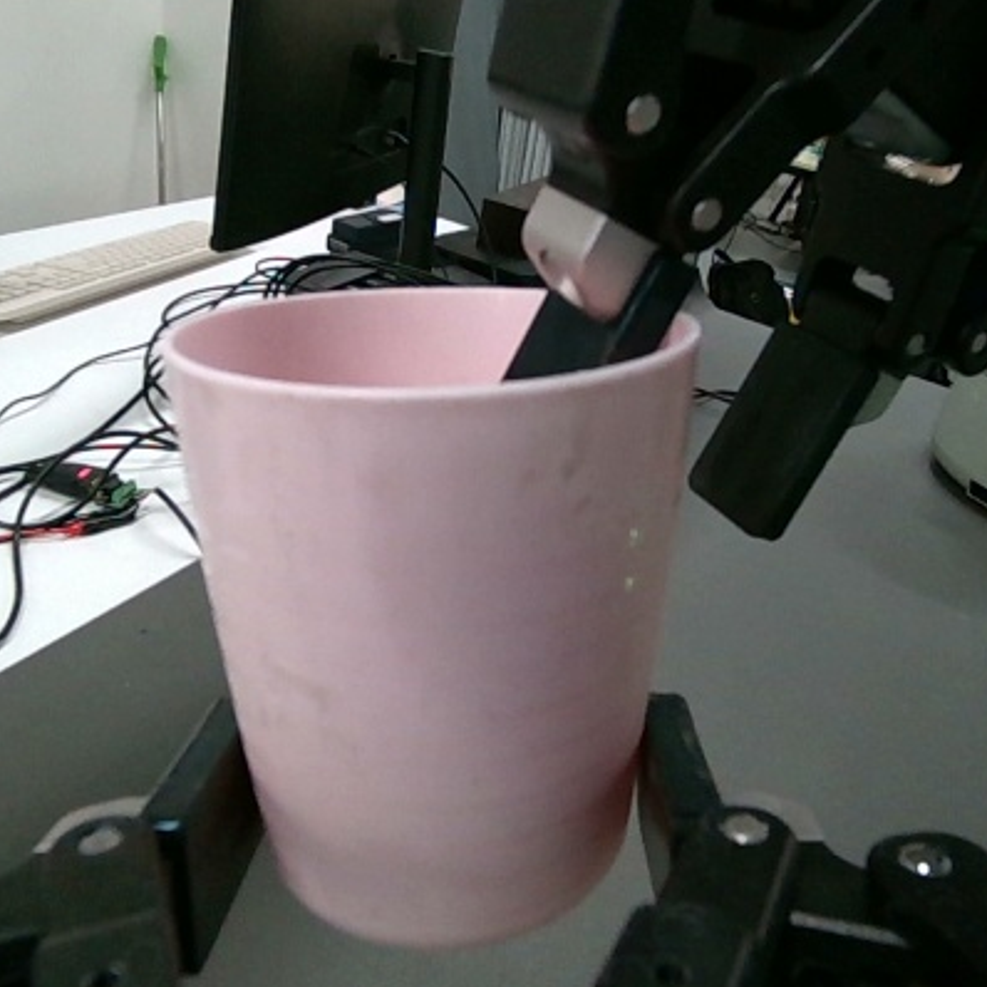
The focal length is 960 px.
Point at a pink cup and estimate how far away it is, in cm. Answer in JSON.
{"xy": [437, 539], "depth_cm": 9.7}
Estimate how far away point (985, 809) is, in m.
0.620
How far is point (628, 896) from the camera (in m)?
0.522
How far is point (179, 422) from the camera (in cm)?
10.8
